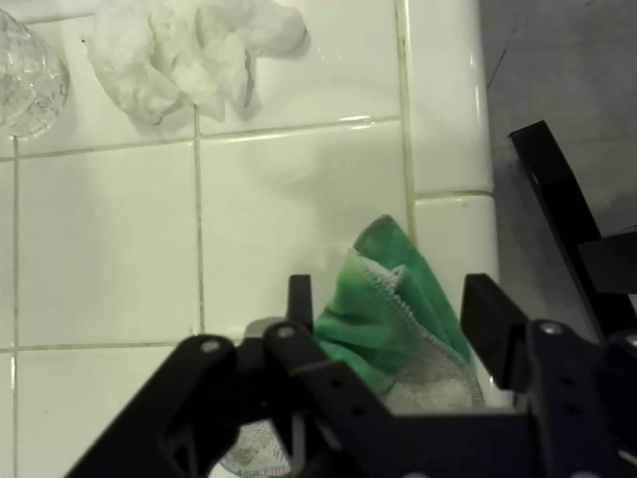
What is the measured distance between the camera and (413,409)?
23.1 centimetres

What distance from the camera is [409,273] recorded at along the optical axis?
22.2 cm

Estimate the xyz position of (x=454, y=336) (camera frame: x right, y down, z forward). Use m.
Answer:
(0.064, 0.046, 0.230)

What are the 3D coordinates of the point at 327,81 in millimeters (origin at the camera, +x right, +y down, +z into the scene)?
(5, -85, 265)

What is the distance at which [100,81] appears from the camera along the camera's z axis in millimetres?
271

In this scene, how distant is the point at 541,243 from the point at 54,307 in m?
1.090

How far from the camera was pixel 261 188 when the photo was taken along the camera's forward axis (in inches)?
10.39

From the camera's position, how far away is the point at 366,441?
0.258ft

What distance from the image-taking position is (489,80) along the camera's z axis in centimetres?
116.9

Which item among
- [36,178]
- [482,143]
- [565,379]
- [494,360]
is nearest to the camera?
[565,379]

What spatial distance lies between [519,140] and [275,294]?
38.13 inches

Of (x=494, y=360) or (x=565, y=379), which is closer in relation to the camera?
(x=565, y=379)

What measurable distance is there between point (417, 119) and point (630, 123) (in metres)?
1.080

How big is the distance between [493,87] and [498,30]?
0.465 ft

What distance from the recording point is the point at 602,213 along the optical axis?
1103 mm

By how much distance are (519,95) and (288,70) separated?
1042 mm

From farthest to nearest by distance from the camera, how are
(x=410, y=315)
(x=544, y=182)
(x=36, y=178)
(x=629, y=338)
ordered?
(x=544, y=182)
(x=36, y=178)
(x=410, y=315)
(x=629, y=338)

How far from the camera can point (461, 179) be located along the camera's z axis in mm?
249

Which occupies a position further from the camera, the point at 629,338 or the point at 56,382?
the point at 56,382

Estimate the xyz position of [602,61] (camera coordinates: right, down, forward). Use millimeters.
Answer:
(640, -402, 1125)

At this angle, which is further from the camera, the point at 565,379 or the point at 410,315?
the point at 410,315

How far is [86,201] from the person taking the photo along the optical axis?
27.9 centimetres

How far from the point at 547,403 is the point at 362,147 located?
186 mm
